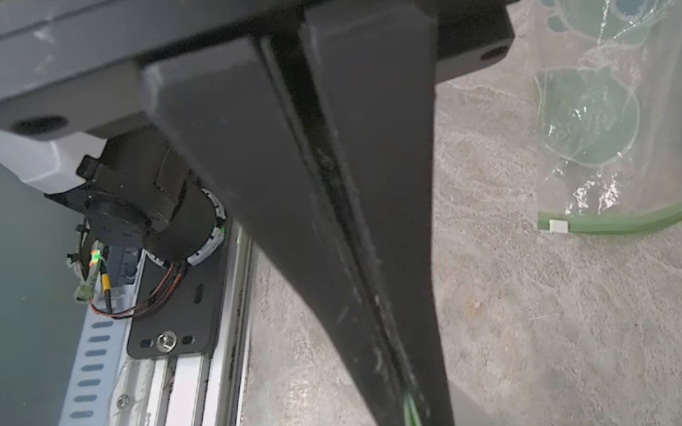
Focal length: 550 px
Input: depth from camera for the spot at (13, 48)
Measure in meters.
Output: 0.099
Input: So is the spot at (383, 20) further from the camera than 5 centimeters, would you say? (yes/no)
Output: yes
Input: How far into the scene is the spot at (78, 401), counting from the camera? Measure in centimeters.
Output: 50.5
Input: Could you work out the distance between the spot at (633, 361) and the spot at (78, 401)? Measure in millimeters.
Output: 435
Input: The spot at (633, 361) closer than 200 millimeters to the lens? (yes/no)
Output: no
